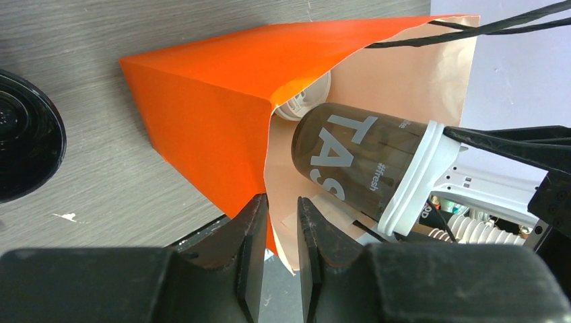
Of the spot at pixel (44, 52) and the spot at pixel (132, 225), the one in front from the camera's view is the spot at pixel (44, 52).
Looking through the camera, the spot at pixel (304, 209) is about 11.6 centimetres away.
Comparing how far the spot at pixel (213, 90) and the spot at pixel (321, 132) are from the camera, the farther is the spot at pixel (321, 132).
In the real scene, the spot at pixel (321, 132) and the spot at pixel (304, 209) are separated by 11.2 centimetres, point to point.
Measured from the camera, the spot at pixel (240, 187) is 18.1 centimetres away.
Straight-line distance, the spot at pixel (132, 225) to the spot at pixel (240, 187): 25.7 centimetres.
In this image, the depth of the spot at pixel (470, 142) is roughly 17.5 centimetres.
